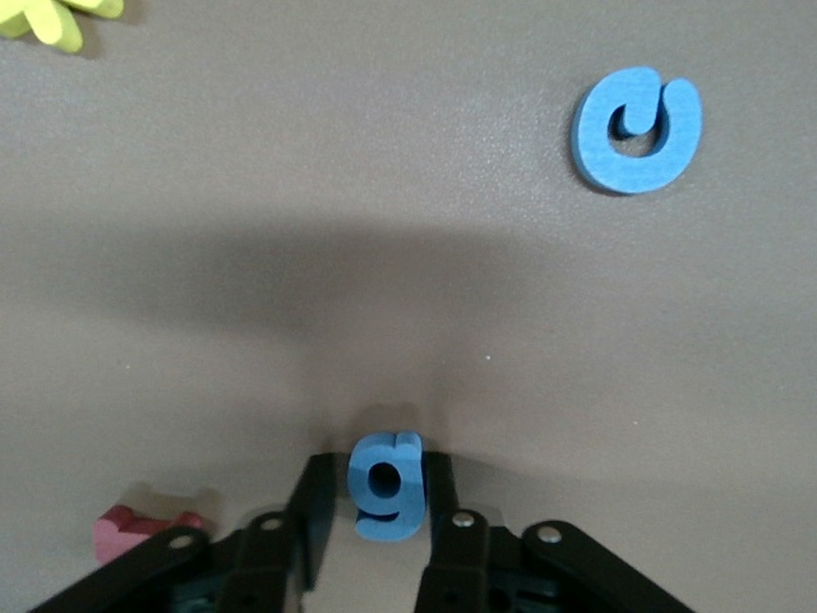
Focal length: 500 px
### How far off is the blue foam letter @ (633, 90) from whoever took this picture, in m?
0.125

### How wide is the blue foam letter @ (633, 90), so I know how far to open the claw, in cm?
3.2

